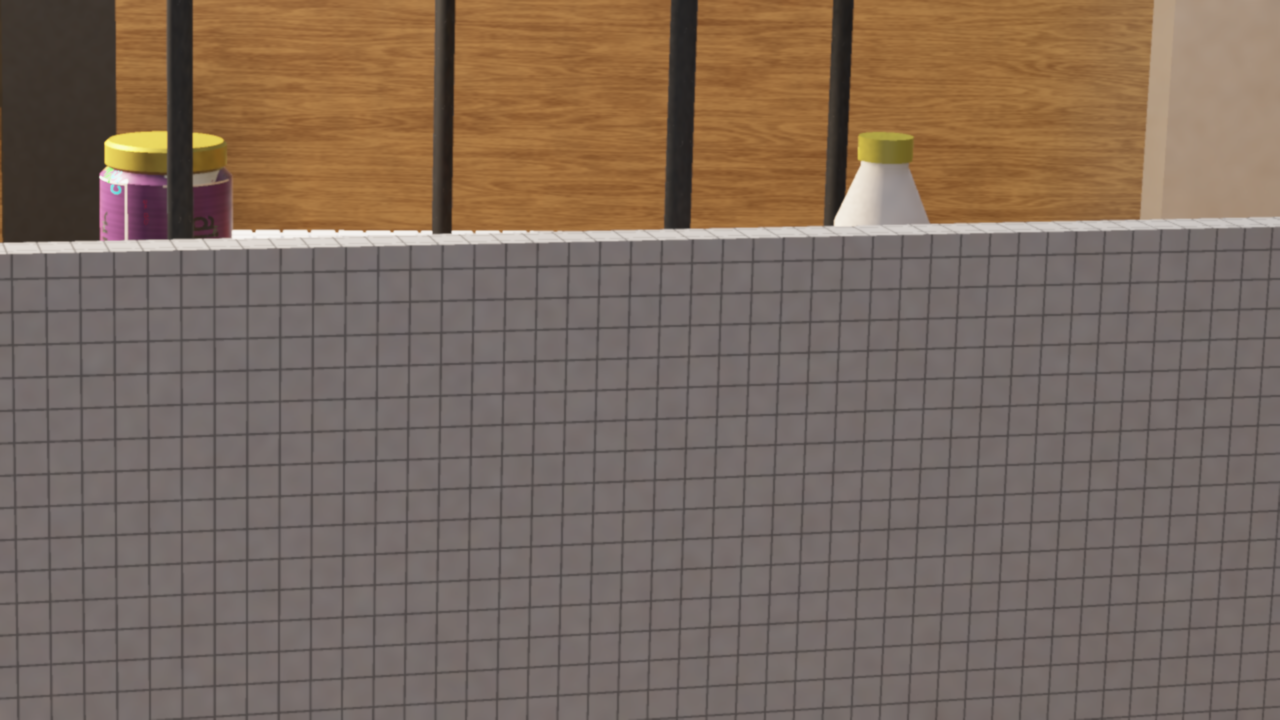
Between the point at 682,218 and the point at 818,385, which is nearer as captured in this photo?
the point at 818,385

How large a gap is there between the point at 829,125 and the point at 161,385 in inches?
35.98

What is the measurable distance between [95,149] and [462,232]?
1969mm

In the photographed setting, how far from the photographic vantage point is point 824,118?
500.0 centimetres

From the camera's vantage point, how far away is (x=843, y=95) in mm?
1938

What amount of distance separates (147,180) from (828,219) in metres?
0.45

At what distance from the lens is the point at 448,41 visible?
6.532 ft

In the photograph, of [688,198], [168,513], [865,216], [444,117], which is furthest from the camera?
[444,117]

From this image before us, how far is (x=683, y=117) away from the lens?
149.7 centimetres

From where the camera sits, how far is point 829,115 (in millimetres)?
1944

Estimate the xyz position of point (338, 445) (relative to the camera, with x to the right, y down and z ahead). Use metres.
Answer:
(-0.107, 0.030, 1.113)

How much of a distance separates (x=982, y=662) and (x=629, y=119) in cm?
382.1

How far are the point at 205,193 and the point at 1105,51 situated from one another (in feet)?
11.21

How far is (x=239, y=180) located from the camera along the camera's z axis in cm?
497.9

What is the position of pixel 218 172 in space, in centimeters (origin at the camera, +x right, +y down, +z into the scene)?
(-23.8, -10.6, 176.3)

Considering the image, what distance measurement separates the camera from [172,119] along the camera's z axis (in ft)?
5.11

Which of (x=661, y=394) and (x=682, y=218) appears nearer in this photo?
(x=661, y=394)

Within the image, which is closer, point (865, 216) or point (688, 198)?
point (688, 198)

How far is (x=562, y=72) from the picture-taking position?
4.96 meters

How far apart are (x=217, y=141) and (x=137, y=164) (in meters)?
0.05

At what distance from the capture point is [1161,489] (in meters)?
1.21

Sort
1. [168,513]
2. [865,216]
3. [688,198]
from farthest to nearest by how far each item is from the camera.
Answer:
[865,216]
[688,198]
[168,513]

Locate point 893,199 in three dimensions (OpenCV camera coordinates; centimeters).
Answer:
(13.7, -8.7, 169.4)
